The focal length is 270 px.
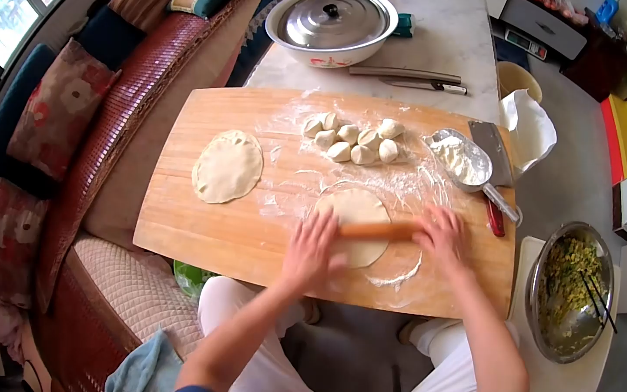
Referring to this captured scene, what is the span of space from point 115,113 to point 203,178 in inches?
29.14

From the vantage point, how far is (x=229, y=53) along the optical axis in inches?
42.57

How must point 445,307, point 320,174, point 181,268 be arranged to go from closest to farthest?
point 445,307, point 320,174, point 181,268

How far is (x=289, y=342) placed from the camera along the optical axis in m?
0.910

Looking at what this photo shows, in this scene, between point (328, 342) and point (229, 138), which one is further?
point (328, 342)

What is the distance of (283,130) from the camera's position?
643 millimetres

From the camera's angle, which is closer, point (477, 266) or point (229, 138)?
point (477, 266)

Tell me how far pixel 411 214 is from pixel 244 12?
120.2cm

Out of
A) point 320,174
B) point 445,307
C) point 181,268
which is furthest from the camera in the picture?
point 181,268

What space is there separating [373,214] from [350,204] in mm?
52

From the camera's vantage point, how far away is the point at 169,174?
651 mm

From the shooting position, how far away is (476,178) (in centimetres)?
52.2

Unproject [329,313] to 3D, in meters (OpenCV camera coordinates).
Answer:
(0.051, 0.423, 0.903)

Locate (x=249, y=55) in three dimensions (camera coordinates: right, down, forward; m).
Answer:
(-0.336, -0.706, 1.194)

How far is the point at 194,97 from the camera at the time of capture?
2.420 ft

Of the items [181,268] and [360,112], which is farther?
[181,268]

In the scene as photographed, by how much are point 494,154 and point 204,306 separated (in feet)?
2.436

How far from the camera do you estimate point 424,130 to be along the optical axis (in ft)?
1.960

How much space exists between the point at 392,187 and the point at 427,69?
421 mm

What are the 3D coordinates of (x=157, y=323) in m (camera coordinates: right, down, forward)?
(-0.443, 0.335, 0.584)

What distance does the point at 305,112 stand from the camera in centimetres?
65.7

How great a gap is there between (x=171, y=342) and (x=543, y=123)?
4.082 ft

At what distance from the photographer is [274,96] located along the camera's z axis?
0.695 metres
